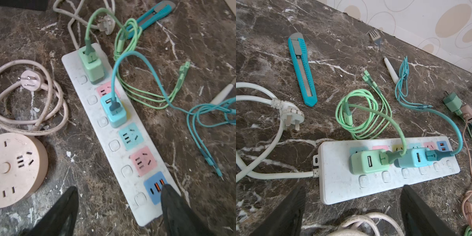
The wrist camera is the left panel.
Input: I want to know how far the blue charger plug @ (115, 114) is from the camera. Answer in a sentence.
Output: In this image, the depth of the blue charger plug @ (115, 114) is roughly 0.181 meters.
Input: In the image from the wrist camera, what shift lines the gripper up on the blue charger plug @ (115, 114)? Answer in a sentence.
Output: The in-plane displacement between the gripper axis and the blue charger plug @ (115, 114) amounts to 0.004 meters left and 0.009 meters up.
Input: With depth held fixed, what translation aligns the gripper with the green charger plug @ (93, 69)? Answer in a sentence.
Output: The sideways and vertical offset from the gripper's axis to the green charger plug @ (93, 69) is 0.037 meters left and 0.057 meters up.
